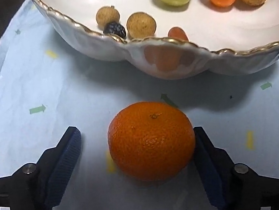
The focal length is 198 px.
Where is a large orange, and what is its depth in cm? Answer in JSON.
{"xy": [151, 141], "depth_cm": 8.7}
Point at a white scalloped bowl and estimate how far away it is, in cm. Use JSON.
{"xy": [168, 66], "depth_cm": 9.8}
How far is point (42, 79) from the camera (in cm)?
16.1
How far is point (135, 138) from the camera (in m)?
0.09
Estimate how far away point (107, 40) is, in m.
0.10
